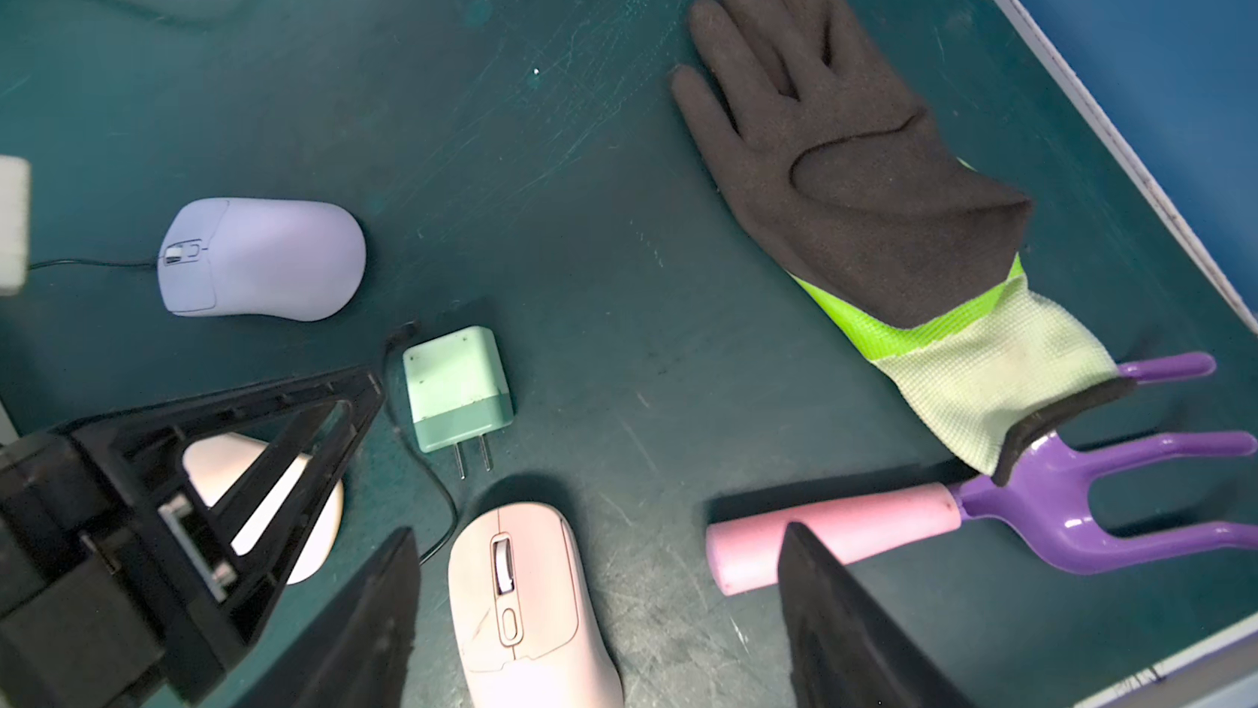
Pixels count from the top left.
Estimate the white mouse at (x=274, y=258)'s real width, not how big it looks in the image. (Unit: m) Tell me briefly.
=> The white mouse at (x=274, y=258) is roughly 0.055 m across.
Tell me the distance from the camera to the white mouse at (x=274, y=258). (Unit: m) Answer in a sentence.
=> In camera coordinates, the white mouse at (x=274, y=258) has a depth of 0.253 m.
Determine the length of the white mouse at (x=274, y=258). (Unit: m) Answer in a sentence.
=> The longest visible dimension of the white mouse at (x=274, y=258) is 0.106 m.
